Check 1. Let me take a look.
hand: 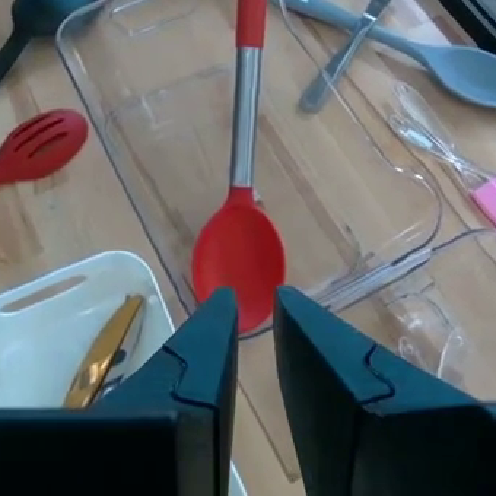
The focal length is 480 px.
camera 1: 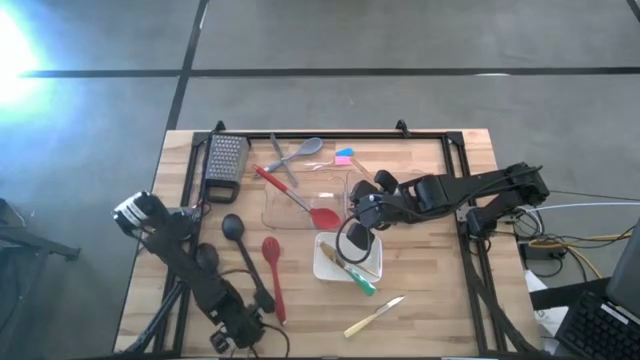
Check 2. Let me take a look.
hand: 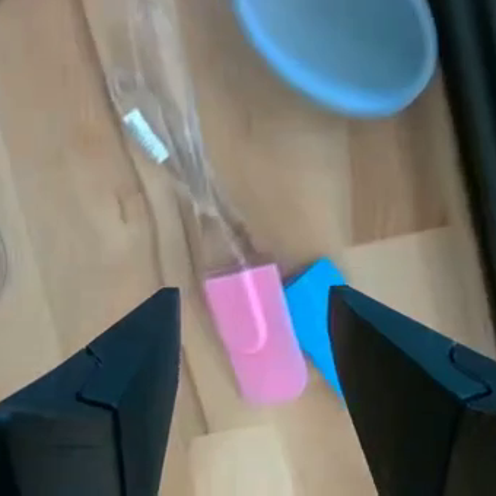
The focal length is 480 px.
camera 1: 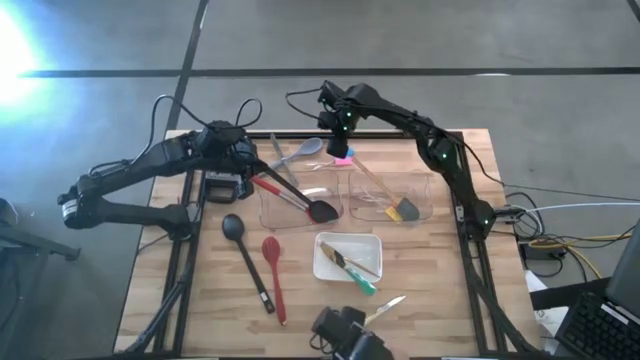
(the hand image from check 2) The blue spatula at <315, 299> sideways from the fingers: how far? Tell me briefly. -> Just about 2.9 cm right.
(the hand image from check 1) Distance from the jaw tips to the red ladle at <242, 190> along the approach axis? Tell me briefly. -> 26.3 cm.
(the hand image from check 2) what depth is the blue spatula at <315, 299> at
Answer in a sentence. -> The blue spatula at <315, 299> sits about 19.5 cm away.
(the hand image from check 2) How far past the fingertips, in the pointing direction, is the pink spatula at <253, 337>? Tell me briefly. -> 7.3 cm in the pointing direction.
